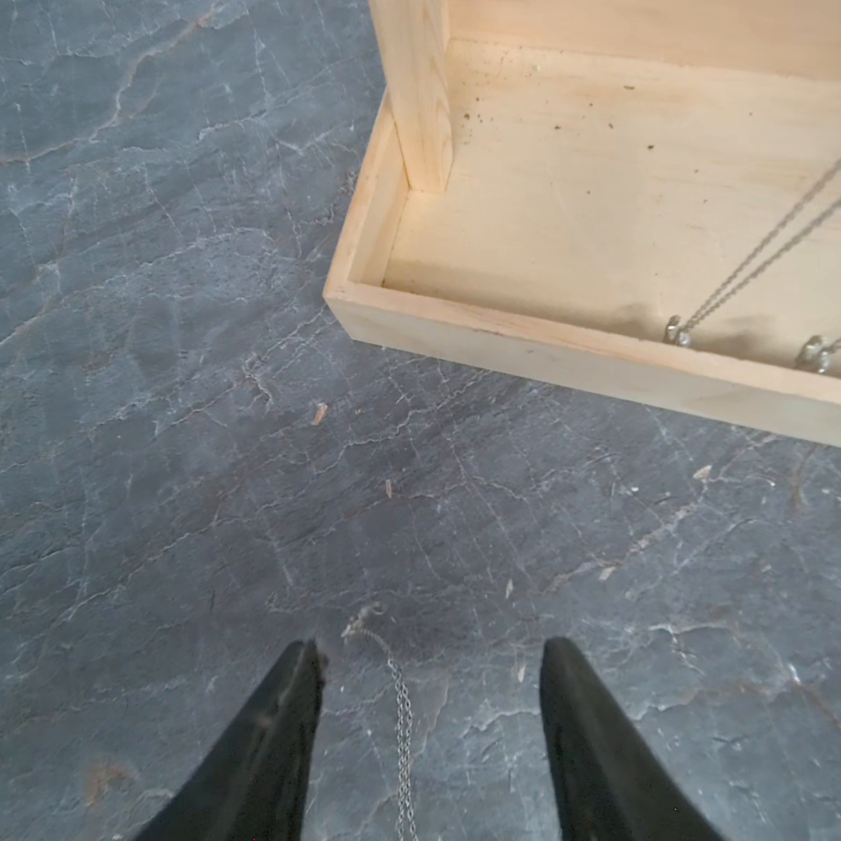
Operator: How far forward is the post at pixel (410, 83), measured from the fingertips along where the gripper points?
1. 6.5 centimetres
2. 11.9 centimetres
Robot: 2
Operator: For the fingers to point straight at the post at pixel (410, 83), how much horizontal and vertical travel is needed?
1. left 0.3 centimetres, then down 10.7 centimetres
2. left 0.3 centimetres, then up 10.7 centimetres
Robot: 2
